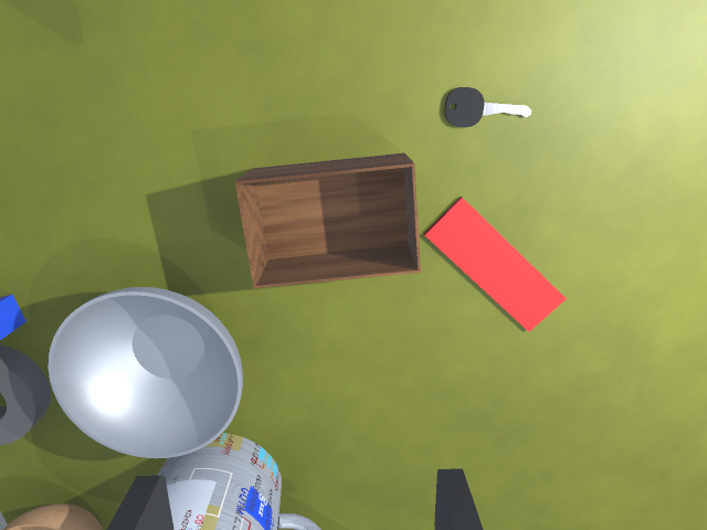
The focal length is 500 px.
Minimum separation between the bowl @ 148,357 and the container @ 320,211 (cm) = 3.6 centimeters
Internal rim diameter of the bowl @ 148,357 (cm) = 11.3 centimeters
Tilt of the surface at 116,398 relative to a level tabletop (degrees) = 46 deg
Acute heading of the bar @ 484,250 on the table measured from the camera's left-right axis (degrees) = 43 deg
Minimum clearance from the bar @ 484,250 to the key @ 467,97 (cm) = 4.2 centimeters
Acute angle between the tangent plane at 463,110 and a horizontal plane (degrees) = 0 deg
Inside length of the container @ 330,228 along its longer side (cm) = 9.2 centimeters
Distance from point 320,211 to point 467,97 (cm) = 11.2 centimeters
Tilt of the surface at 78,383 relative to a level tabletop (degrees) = 63 deg
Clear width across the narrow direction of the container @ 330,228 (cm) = 5.8 centimeters
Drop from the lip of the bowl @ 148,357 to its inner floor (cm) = 4.1 centimeters
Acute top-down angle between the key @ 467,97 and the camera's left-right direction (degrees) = 4 deg
